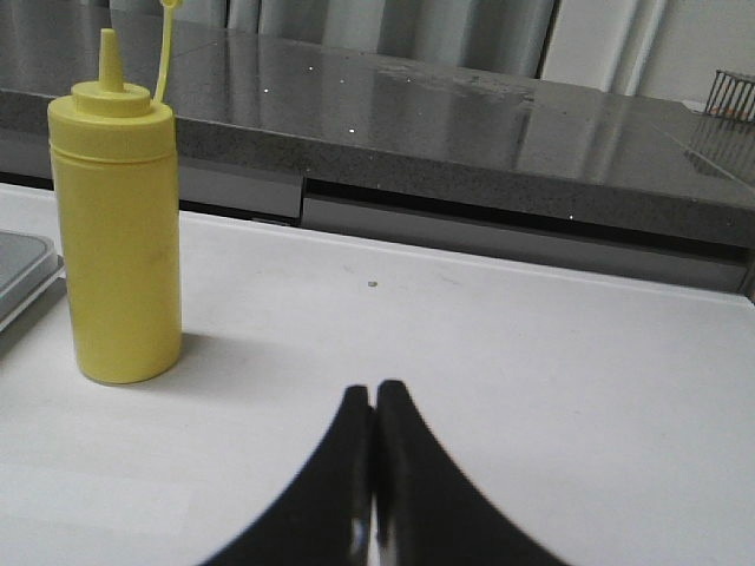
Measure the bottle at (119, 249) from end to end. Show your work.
Actual size ≈ 19.8 cm
Edge pixels: (105, 29), (128, 382)
Apparent size = √((128 - 105)² + (382 - 29)²) = 354 px
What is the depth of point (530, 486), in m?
0.333
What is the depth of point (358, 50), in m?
1.114
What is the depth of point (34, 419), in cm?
32.3
